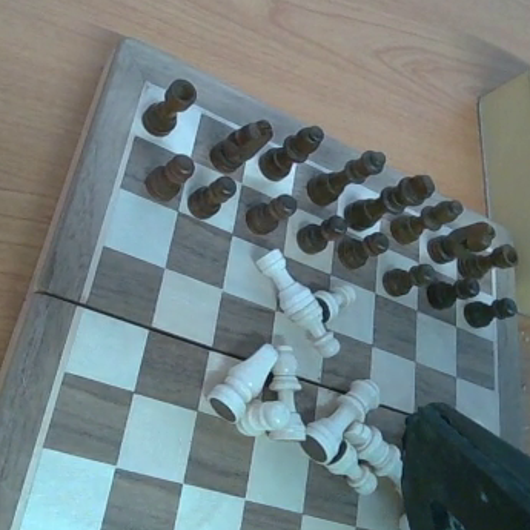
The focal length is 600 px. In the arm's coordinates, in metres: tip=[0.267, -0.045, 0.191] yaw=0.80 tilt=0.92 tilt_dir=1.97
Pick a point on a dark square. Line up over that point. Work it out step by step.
Dark square: pixel (89, 420)
Going straight down, the gripper lands at: (11, 455)
Error right in the image ≈ 0.030 m
Error up in the image ≈ 0.014 m
Image right, in the arm's axes = (cos(yaw), sin(yaw)) = (cos(0.80), sin(0.80)) = (0.697, 0.717)
Image up, in the arm's axes = (-sin(yaw), cos(yaw)) = (-0.717, 0.697)
Move = error right × image right + error up × image up = 0.030 × (0.697, 0.717) + 0.014 × (-0.717, 0.697) = (0.011, 0.031) m
New position = tip + move = (0.267, -0.045) + (0.011, 0.031) = (0.278, -0.014) m
Distance to move = √(0.011² + 0.031²) = 0.033 m
Lined up to begin with (within 0.02 m)? 0.033 ≥ 0.02, so no
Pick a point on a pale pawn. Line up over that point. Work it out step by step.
Pale pawn: pixel (243, 383)
Going straight down, the gripper lands at: (11, 455)
Error right in the image ≈ 0.092 m
Error up in the image ≈ 0.030 m
Image right, in the arm's axes = (cos(yaw), sin(yaw)) = (cos(0.80), sin(0.80)) = (0.697, 0.717)
Image up, in the arm's axes = (-sin(yaw), cos(yaw)) = (-0.717, 0.697)
Move = error right × image right + error up × image up = 0.092 × (0.697, 0.717) + 0.030 × (-0.717, 0.697) = (0.043, 0.087) m
New position = tip + move = (0.267, -0.045) + (0.043, 0.087) = (0.310, 0.042) m
Distance to move = √(0.043² + 0.087²) = 0.097 m
Lined up to begin with (within 0.02 m)? 0.097 ≥ 0.02, so no
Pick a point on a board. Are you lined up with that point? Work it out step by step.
Board: pixel (129, 258)
Going straight down, the gripper lands at: (11, 455)
Error right in the image ≈ 0.044 m
Error up in the image ≈ 0.084 m
Image right, in the arm's axes = (cos(yaw), sin(yaw)) = (cos(0.80), sin(0.80)) = (0.697, 0.717)
Image up, in the arm's axes = (-sin(yaw), cos(yaw)) = (-0.717, 0.697)
Move = error right × image right + error up × image up = 0.044 × (0.697, 0.717) + 0.084 × (-0.717, 0.697) = (-0.030, 0.090) m
New position = tip + move = (0.267, -0.045) + (-0.030, 0.090) = (0.237, 0.045) m
Distance to move = √((-0.030)² + 0.090²) = 0.095 m
Lined up (within 0.02 m)? 0.095 ≥ 0.02, so no
